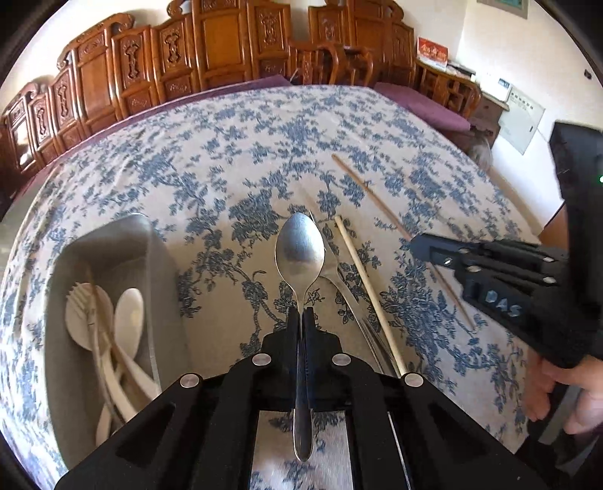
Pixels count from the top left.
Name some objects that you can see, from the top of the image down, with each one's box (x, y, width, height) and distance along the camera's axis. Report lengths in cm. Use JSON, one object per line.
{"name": "purple seat cushion", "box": [189, 75, 103, 25], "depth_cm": 85.6}
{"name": "purple seat cushion", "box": [374, 82, 96, 50], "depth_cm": 73.1}
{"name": "wooden chopstick", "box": [332, 154, 144, 176], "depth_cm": 23.0}
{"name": "wooden chopstick", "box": [334, 216, 74, 160], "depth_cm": 16.0}
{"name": "metal fork", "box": [319, 231, 81, 147], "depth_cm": 15.4}

